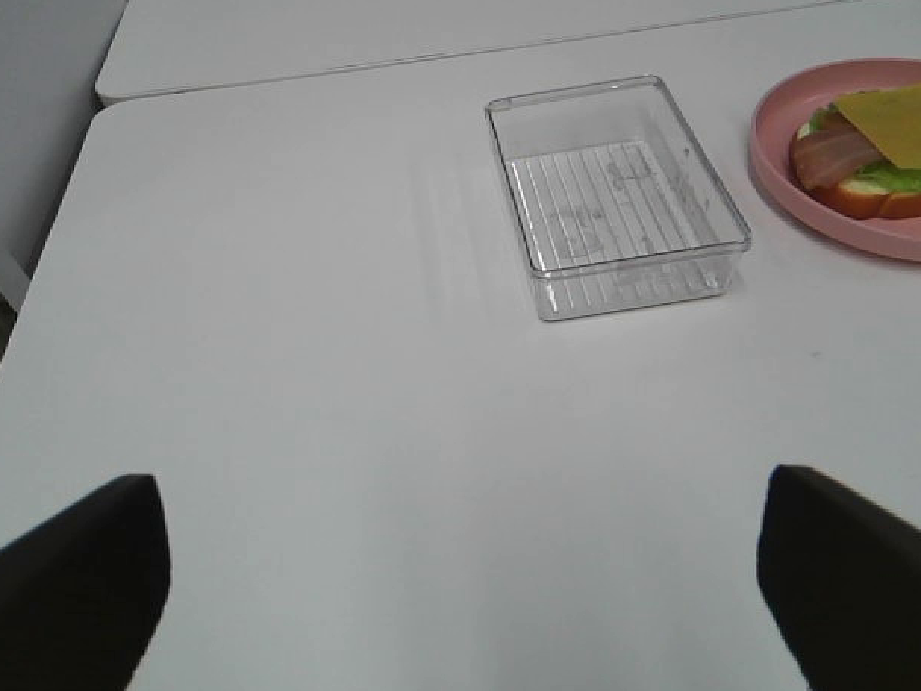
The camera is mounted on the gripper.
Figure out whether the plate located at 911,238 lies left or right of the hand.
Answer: Right.
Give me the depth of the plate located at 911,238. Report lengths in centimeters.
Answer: 46.4 centimetres.
